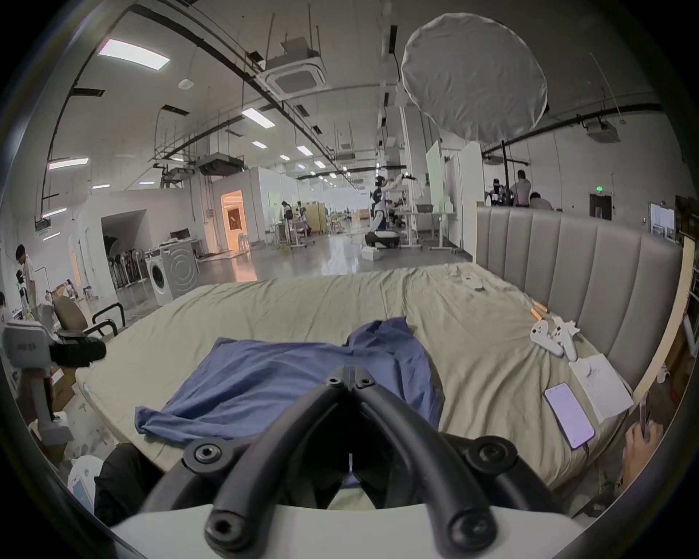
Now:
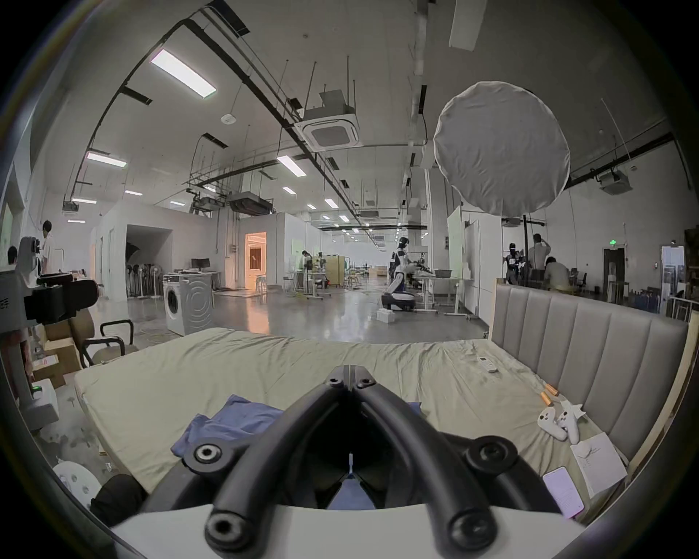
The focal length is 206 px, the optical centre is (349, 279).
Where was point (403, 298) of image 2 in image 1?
[386, 235]
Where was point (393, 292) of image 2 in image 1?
[376, 230]
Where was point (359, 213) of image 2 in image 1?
[335, 157]
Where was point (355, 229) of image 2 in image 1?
[332, 174]
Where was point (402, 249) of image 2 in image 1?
[379, 187]
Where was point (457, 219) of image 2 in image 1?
[436, 155]
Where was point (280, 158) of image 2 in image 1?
[245, 112]
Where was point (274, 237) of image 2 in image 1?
[250, 194]
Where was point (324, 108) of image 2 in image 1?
[287, 56]
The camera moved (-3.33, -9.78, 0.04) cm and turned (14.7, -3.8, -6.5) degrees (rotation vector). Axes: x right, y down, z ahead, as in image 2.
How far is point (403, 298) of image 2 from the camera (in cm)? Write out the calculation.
Match in image 1: (386, 235)
Lens distortion: small
Without the rotation = (386, 235) rotated by (-14.7, 3.8, 6.5) degrees = (401, 293)
Parallax in y = 293 - 298 = -5 px, too small to triangulate
Depth ≈ 409.5 cm
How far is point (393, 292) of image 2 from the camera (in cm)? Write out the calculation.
Match in image 1: (376, 230)
Lens distortion: small
Without the rotation = (376, 230) rotated by (-14.7, 3.8, 6.5) degrees = (392, 287)
Parallax in y = 287 - 292 = -5 px, too small to triangulate
Depth ≈ 429.1 cm
